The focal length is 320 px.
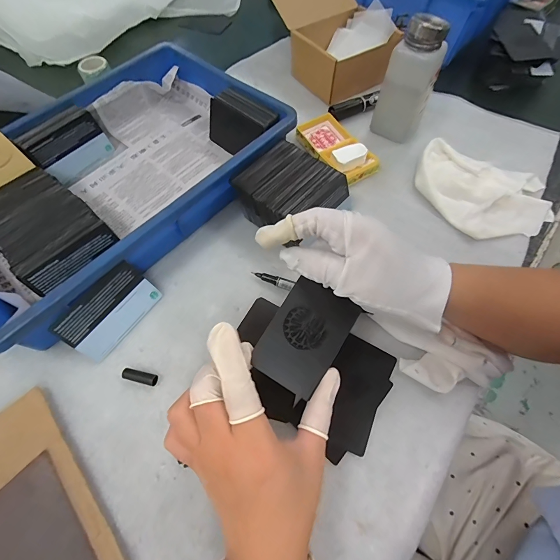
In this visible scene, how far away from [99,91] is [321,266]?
39.9cm

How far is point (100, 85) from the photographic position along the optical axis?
41.1 cm

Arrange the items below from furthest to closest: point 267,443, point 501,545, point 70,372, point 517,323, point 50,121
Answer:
point 50,121 → point 501,545 → point 70,372 → point 517,323 → point 267,443

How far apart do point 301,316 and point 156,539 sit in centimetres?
19.6

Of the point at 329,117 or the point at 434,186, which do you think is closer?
the point at 434,186

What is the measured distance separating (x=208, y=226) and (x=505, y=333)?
31.0 cm

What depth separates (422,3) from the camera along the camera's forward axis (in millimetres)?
445

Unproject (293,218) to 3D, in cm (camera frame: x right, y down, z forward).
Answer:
(1.0, -4.4, 22.5)

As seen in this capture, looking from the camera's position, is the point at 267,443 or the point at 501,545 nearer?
the point at 267,443

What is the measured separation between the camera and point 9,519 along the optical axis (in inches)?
9.33

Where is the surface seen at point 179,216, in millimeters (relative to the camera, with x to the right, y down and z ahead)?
(-100, -64, 316)

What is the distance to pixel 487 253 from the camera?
0.34m

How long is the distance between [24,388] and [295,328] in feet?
0.83

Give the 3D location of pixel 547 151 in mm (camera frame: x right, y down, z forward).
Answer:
(343, -165, 404)

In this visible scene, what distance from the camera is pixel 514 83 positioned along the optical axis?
1.588 ft

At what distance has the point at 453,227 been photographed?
1.149 feet

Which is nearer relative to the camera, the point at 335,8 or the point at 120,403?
the point at 120,403

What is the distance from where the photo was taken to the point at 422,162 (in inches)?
15.09

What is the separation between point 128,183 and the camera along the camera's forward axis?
39.3 centimetres

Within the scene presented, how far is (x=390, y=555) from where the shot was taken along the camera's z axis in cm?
23.0

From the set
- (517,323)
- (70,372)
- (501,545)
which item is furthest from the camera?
(501,545)

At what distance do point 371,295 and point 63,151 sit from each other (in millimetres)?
401

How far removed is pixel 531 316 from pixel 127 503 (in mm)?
347
